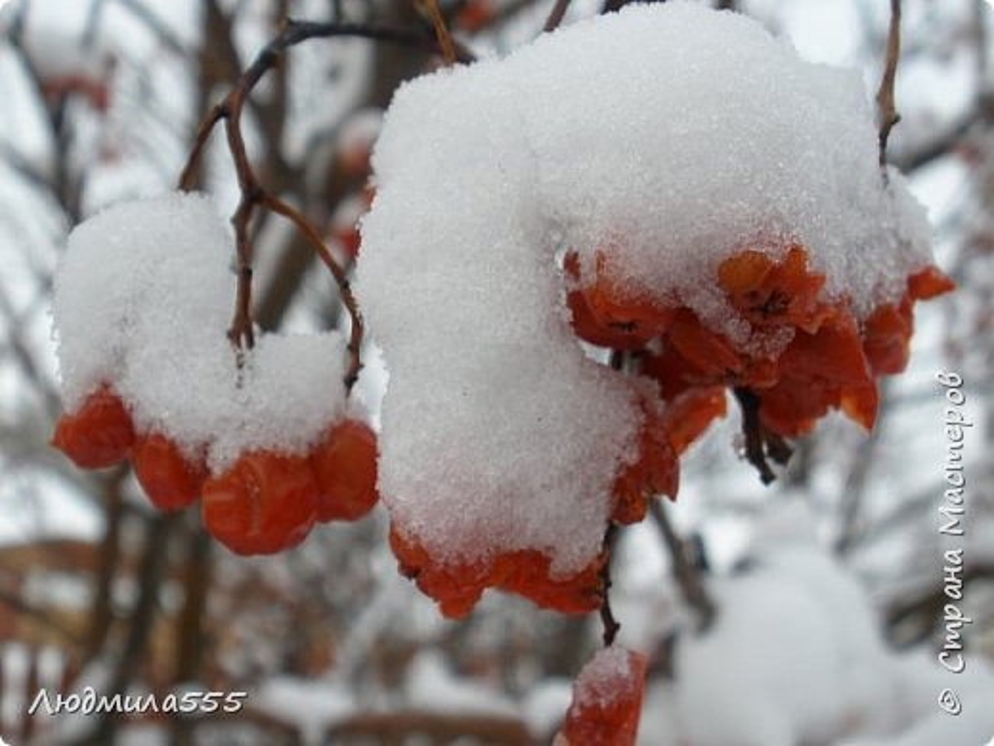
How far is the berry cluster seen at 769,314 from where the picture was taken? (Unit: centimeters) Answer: 12.1 cm
